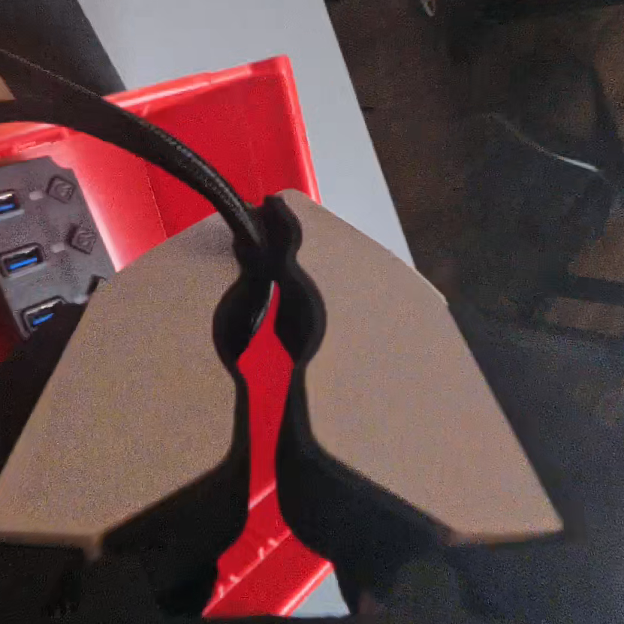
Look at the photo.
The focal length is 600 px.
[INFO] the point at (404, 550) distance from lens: 6.9 cm.
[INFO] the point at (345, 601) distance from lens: 45.4 cm.
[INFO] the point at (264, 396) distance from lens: 30.7 cm.
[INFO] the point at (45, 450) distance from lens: 7.3 cm.
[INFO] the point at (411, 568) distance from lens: 6.5 cm.
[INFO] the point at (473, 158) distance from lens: 176.8 cm.
